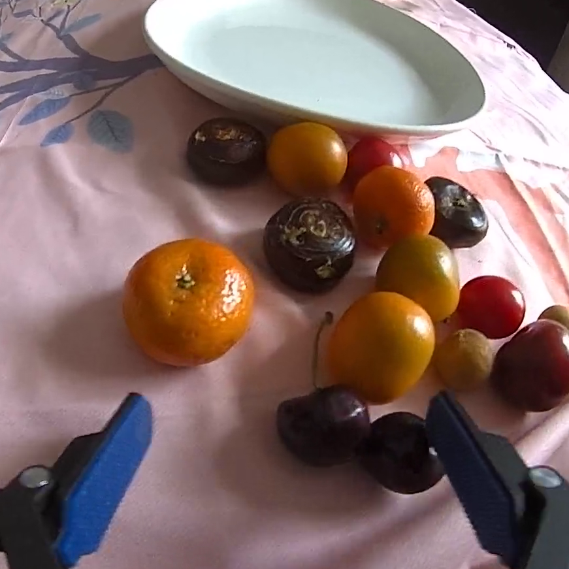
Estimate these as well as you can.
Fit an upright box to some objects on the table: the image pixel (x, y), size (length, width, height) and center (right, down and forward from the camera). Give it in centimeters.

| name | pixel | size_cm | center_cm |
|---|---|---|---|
| dark brown water chestnut | [309, 243] | [3.5, 3.4, 2.0] | [0.9, -1.4, 16.3] |

